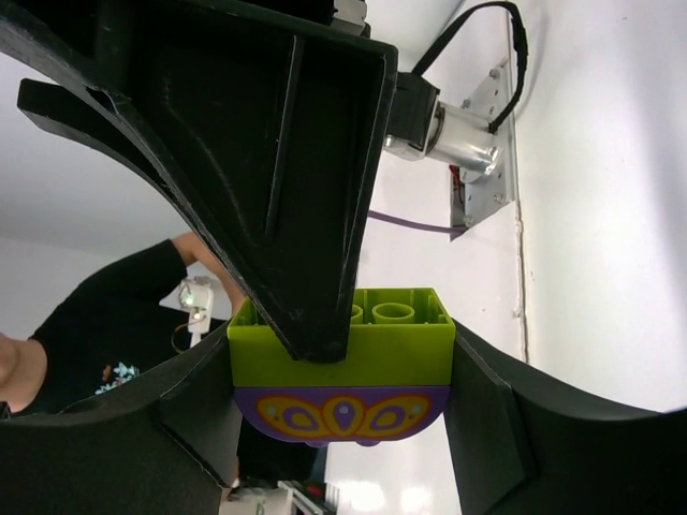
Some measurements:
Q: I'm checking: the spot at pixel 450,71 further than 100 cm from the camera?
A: No.
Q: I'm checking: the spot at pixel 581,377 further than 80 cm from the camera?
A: No.
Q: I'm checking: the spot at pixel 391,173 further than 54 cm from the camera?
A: Yes.
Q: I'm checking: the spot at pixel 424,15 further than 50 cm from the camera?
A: Yes.
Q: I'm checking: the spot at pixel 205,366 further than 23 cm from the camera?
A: No.
